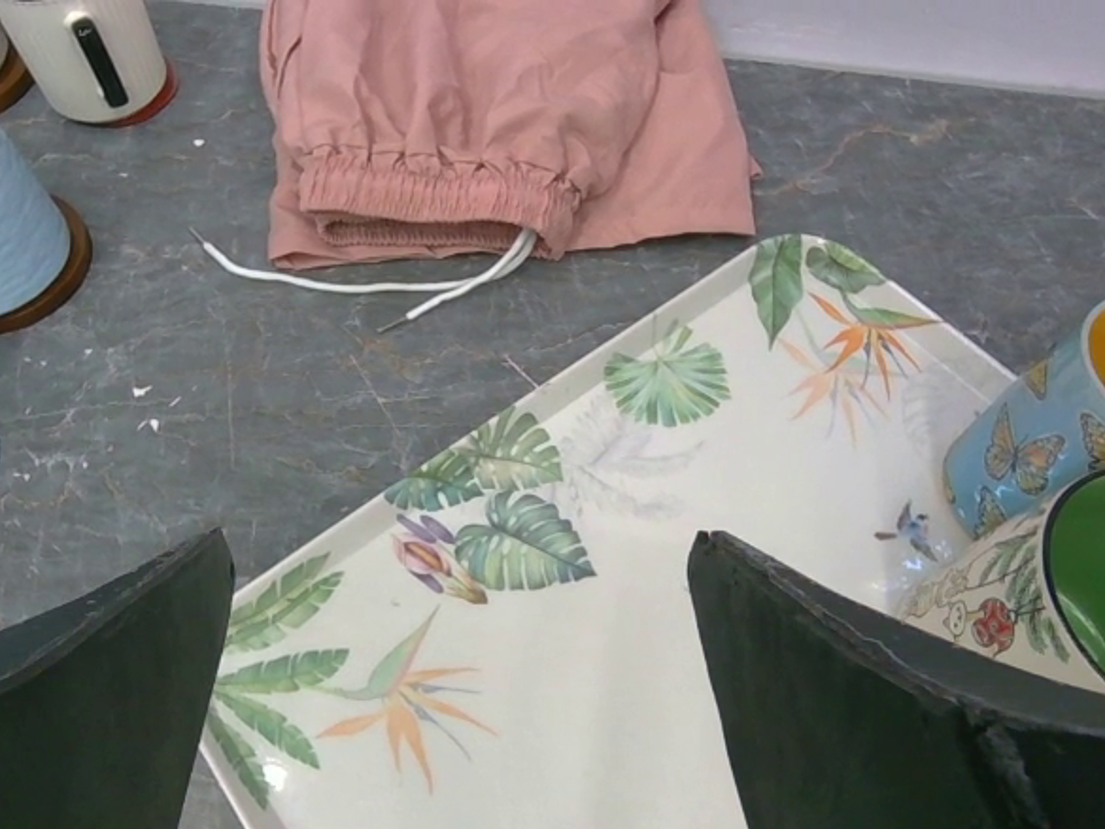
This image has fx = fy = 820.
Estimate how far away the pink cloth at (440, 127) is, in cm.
51.1
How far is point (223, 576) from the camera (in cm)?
14.7
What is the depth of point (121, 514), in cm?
42.9
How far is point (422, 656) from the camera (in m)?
0.386
